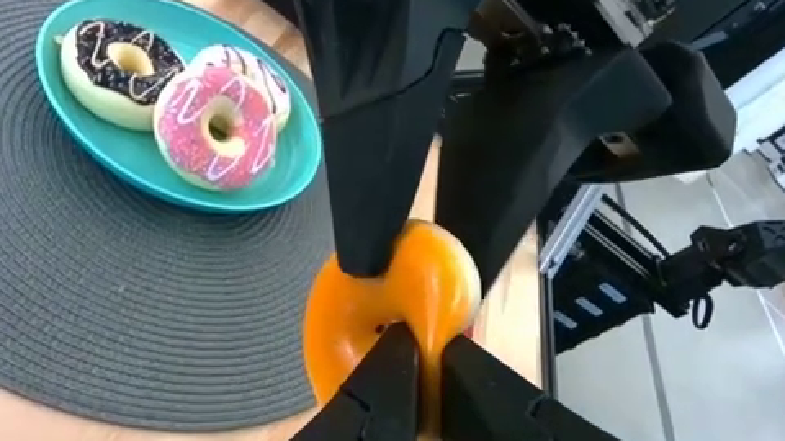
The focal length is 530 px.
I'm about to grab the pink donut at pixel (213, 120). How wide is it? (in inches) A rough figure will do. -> around 3 in
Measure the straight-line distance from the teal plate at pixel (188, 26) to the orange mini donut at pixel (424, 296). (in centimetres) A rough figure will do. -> around 44 cm
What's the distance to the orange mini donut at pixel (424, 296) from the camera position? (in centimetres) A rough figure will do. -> around 11 cm
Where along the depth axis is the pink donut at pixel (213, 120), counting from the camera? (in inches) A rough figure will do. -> around 14 in
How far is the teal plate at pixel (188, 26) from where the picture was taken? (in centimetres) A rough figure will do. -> around 45 cm
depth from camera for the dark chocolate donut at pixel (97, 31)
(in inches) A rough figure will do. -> around 14 in
